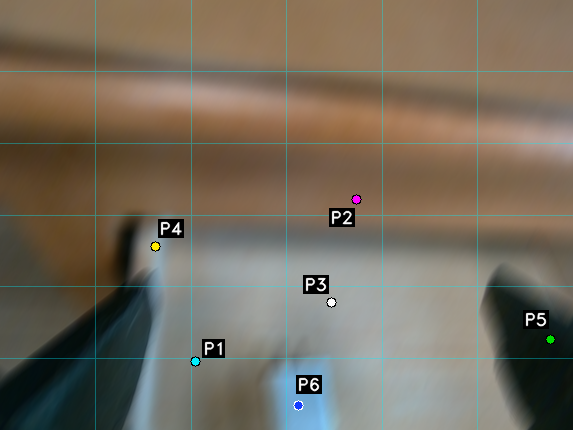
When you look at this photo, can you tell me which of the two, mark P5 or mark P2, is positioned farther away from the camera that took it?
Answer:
mark P2
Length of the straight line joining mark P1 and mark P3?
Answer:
4.4 inches
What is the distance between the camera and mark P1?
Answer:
10.4 inches
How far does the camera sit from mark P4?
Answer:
8.8 inches
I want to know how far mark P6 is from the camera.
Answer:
9.9 inches
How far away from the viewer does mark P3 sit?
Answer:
12.2 inches
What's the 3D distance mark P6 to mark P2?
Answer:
5.8 inches
